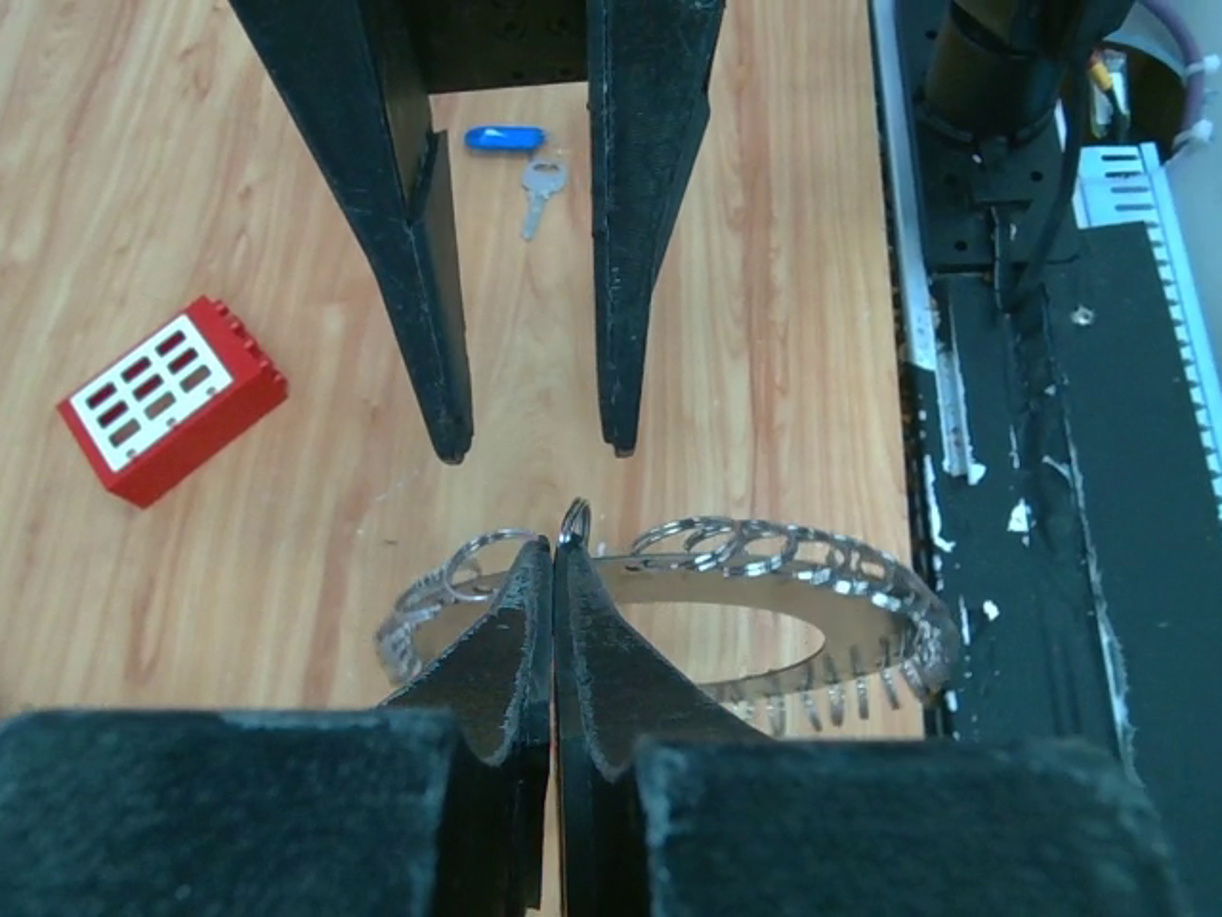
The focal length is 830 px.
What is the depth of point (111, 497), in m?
0.44
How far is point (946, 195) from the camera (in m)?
0.42
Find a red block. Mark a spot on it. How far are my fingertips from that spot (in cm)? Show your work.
Where the fingertips would meet: at (555, 563), depth ≈ 14.9 cm
Red block: at (180, 396), depth ≈ 41.2 cm
Ahead = object depth − fingertip depth = 41.2 − 14.9 = 26.3 cm
Right of the fingertips ≈ -19.0 cm
Down from the fingertips ≈ -5.2 cm
Distance = √(ahead² + right² + down²) = √(26.3² + (-19.0)² + (-5.2)²) = 32.9 cm
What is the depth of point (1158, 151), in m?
0.42
